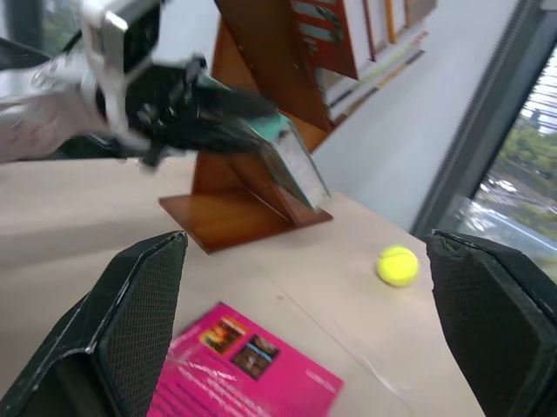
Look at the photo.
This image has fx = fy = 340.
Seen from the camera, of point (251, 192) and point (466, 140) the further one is point (466, 140).
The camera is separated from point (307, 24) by 0.361 m.
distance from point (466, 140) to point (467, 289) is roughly 0.827 m
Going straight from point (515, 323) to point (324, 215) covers 0.594 m.
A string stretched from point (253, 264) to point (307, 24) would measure 0.303 m.
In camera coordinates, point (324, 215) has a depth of 0.655 m.
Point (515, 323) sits 0.063 m from the camera.
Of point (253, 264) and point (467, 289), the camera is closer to point (467, 289).
